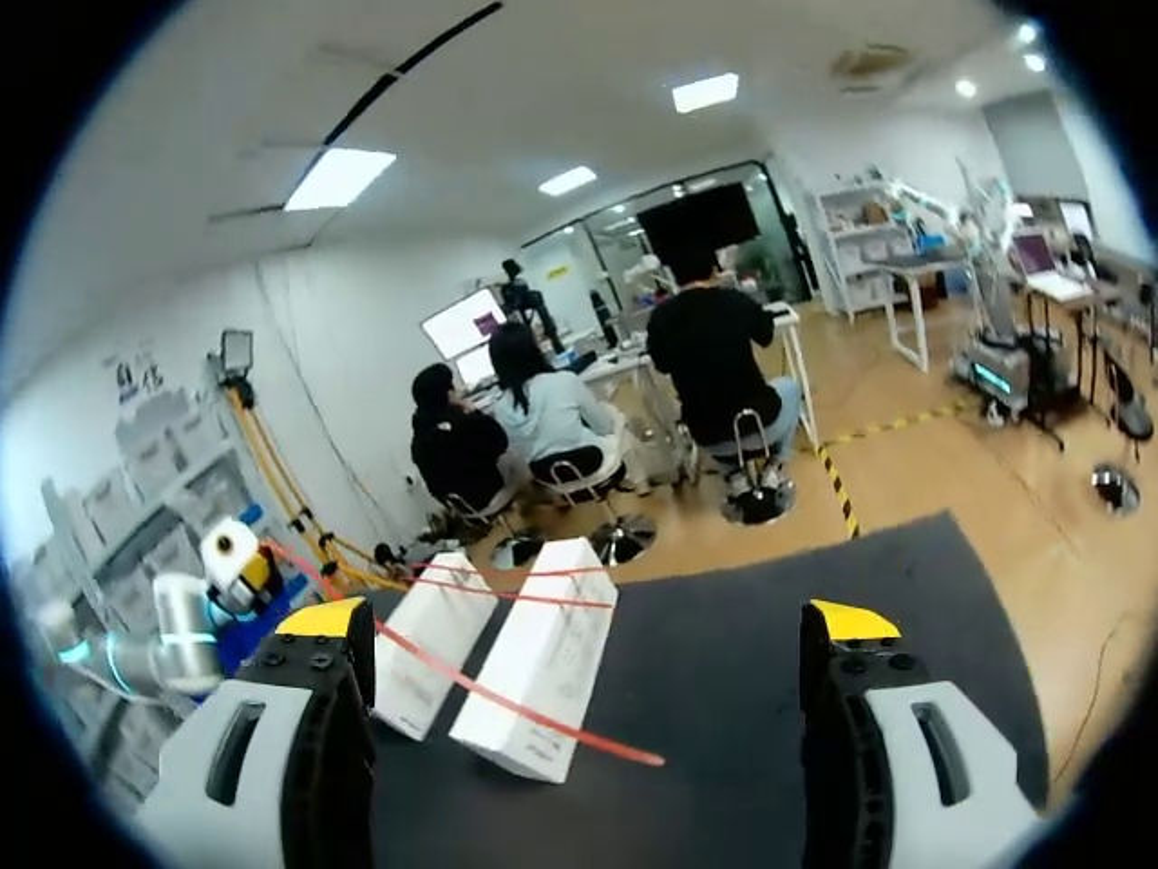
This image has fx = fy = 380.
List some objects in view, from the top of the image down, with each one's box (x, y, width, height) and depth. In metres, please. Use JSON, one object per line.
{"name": "black television screen", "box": [639, 183, 121, 101], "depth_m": 1.776}
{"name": "computer monitor", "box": [422, 290, 85, 70], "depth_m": 2.440}
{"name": "white desk", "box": [764, 301, 57, 146], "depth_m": 1.521}
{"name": "computer monitor", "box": [454, 344, 42, 47], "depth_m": 2.673}
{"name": "stool", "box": [706, 409, 90, 116], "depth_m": 1.628}
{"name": "black office chair", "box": [530, 445, 127, 122], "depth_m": 1.484}
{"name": "stool", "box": [445, 487, 100, 83], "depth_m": 2.130}
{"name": "white box", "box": [451, 538, 166, 246], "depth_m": 0.320}
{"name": "white box", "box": [373, 552, 125, 188], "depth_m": 0.470}

